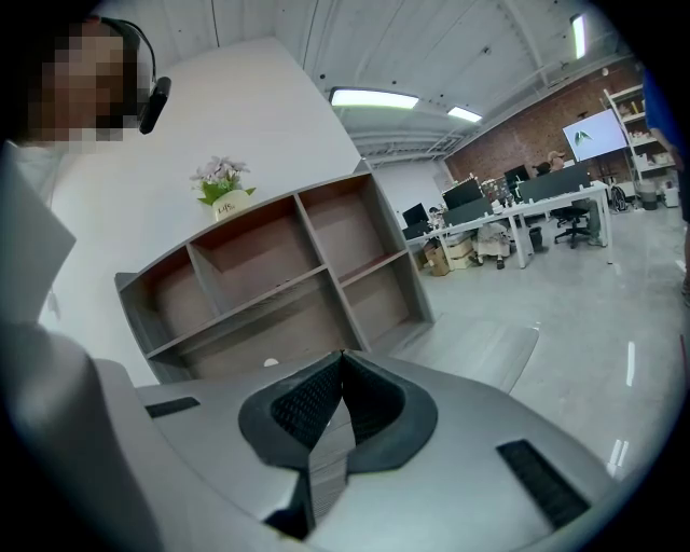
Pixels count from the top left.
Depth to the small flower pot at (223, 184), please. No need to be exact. ~34 cm
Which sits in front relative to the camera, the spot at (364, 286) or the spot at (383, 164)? the spot at (364, 286)
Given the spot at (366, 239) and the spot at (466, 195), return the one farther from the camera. the spot at (466, 195)
